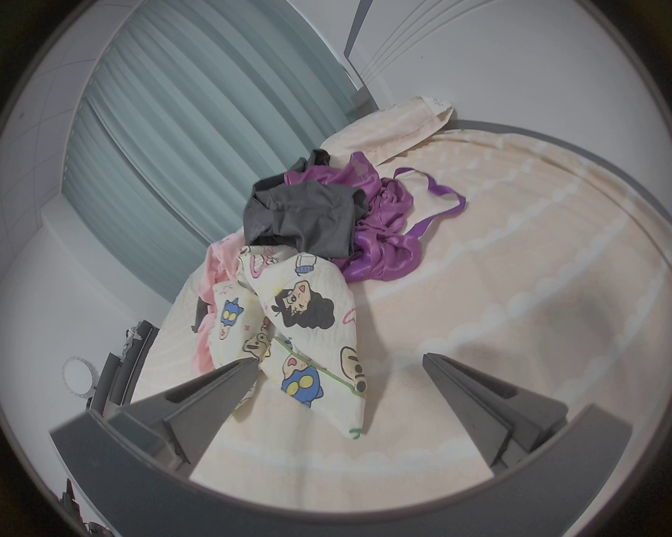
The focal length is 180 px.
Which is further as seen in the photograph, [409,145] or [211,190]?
[211,190]

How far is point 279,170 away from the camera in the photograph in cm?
119.8

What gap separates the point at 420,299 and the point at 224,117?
1.551m

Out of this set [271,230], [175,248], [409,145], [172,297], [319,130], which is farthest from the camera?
[172,297]

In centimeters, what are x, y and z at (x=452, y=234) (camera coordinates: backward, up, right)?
(-18.8, 4.1, 13.6)

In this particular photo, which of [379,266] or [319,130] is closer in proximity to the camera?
[379,266]

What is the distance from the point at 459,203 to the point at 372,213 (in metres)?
0.118

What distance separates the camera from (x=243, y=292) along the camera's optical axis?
0.253 metres

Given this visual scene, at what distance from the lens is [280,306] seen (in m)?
0.187

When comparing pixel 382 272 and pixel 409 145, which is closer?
pixel 382 272

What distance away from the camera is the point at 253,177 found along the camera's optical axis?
1.214 meters

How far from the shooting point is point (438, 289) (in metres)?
0.159

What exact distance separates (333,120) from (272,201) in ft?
4.103

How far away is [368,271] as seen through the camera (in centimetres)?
20.9

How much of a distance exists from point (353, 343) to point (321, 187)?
21.2cm

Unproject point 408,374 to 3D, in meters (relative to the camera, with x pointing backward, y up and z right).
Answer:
(-0.126, -0.084, 0.058)

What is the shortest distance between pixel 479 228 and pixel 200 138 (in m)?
1.666

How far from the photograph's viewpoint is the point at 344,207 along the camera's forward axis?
225 mm

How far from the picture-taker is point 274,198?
26.0 centimetres

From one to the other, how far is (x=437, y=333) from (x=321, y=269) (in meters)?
0.131

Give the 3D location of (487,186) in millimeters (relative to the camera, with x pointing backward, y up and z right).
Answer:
(-192, 115, 212)

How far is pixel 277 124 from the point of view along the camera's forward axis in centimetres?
99.1

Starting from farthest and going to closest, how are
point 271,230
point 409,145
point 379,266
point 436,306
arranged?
point 409,145
point 271,230
point 379,266
point 436,306
